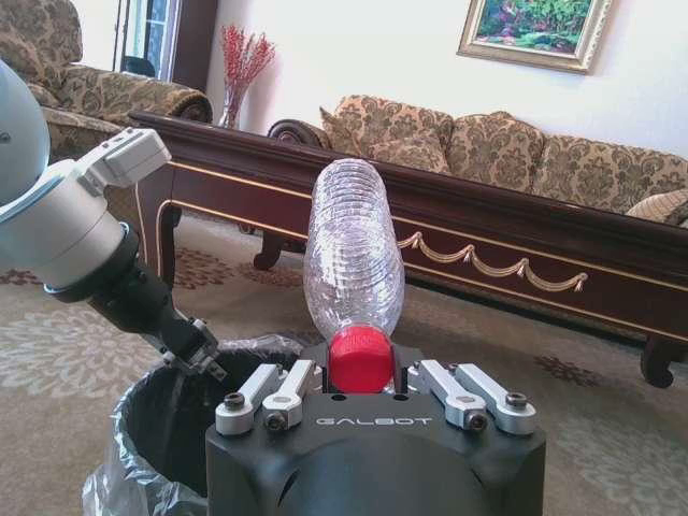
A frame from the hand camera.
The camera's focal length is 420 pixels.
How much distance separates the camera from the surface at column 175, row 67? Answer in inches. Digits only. 112.1
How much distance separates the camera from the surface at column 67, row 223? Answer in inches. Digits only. 10.2
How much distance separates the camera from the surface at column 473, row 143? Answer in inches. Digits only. 97.7
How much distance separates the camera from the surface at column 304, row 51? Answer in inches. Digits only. 117.2
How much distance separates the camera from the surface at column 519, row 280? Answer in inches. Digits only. 33.5
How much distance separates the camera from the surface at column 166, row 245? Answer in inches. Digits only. 43.2
